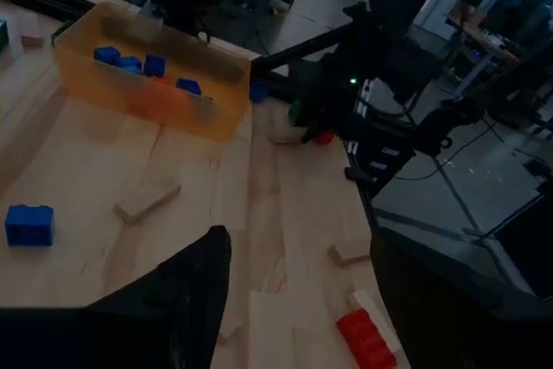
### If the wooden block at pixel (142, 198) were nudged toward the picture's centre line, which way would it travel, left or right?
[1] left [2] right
2

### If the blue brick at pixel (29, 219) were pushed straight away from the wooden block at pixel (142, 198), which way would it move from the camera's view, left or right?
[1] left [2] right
1

